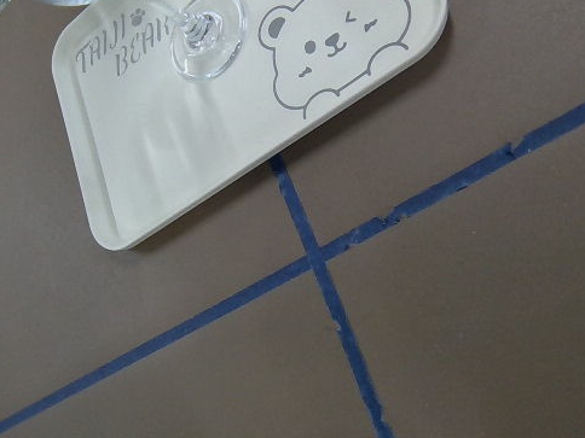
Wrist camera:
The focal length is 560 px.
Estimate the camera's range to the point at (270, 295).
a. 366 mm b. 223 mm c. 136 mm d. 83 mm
a.
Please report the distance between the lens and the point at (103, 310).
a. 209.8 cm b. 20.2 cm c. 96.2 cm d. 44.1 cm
d.
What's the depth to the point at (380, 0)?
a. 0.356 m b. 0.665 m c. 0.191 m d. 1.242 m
a.
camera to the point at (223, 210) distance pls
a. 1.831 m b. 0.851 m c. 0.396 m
c.
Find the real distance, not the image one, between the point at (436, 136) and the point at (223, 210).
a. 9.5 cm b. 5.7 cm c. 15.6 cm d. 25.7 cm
c.
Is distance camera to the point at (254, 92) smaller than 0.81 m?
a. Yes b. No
a.
